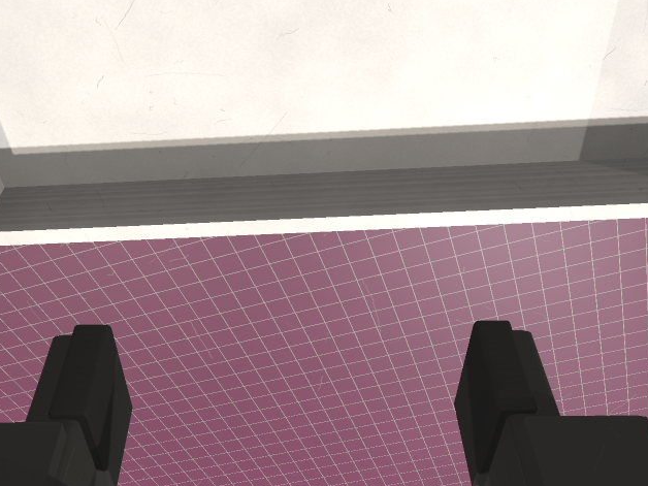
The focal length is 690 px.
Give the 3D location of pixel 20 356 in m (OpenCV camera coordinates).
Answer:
(-0.144, 0.054, 0.322)

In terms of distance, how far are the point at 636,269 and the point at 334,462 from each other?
0.193 metres

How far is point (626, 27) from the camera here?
0.218 m

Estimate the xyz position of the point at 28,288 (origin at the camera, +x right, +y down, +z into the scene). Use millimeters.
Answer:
(-127, 20, 292)

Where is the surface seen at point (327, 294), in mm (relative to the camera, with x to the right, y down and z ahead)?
(1, 22, 299)

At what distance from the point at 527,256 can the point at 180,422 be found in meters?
0.197

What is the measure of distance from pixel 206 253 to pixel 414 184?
0.091 m

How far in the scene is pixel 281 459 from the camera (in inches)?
15.20

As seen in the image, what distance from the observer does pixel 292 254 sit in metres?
0.282

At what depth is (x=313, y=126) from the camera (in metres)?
0.239

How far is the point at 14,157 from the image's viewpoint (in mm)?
244

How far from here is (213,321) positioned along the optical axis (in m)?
0.309

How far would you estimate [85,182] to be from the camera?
25.2cm

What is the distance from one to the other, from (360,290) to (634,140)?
12.0cm

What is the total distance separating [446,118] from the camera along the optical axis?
23.8 centimetres

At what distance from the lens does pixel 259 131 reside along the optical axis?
0.239 metres
